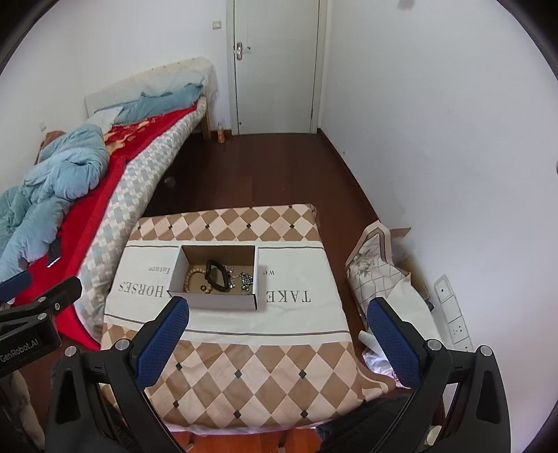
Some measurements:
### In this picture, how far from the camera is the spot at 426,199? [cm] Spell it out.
seventy-three centimetres

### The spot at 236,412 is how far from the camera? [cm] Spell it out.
twenty-nine centimetres

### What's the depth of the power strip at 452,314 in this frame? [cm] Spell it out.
fifty-six centimetres

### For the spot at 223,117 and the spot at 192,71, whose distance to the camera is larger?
the spot at 223,117

